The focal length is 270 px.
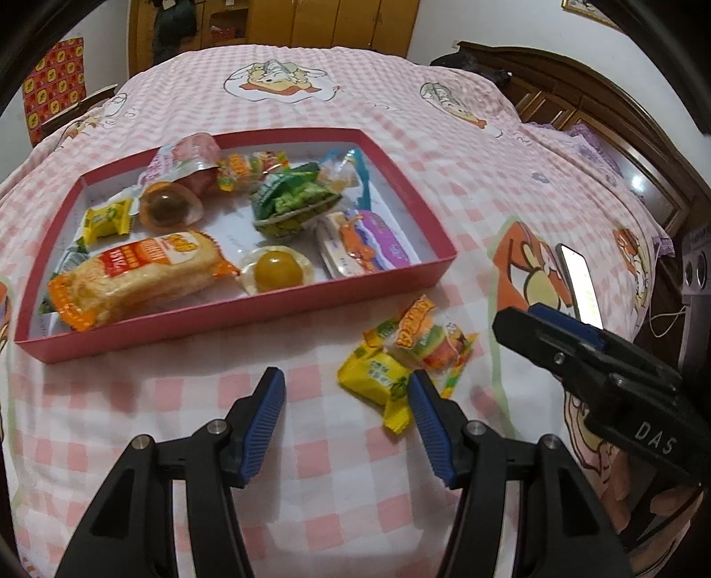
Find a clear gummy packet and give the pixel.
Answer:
[433,340]

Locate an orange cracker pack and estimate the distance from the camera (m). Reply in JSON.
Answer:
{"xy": [137, 271], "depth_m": 0.098}

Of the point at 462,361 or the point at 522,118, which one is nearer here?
the point at 462,361

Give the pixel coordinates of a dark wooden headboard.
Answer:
(591, 102)

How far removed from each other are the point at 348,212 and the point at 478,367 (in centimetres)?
12.9

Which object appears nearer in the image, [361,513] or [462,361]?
[361,513]

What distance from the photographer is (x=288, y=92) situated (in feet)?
1.421

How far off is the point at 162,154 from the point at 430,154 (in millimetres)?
285

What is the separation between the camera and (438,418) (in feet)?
0.277

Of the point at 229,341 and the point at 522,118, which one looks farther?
the point at 522,118

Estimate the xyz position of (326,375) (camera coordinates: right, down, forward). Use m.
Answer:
(-0.009, 0.035, 0.132)

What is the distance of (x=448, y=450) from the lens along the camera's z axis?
70 mm

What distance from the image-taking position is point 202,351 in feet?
0.409

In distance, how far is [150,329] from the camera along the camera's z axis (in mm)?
105

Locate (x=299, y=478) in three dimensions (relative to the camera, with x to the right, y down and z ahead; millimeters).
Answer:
(-20, 78, 103)

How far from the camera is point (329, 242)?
0.155 meters

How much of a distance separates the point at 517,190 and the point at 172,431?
1.512ft

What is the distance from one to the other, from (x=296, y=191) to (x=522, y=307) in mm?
176

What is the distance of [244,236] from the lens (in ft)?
0.546

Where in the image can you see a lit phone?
(580, 284)

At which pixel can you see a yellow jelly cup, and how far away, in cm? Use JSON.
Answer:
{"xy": [276, 269], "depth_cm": 14.0}

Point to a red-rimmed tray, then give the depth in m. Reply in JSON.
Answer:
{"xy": [249, 308], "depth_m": 0.120}

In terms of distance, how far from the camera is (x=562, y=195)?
37.4 centimetres
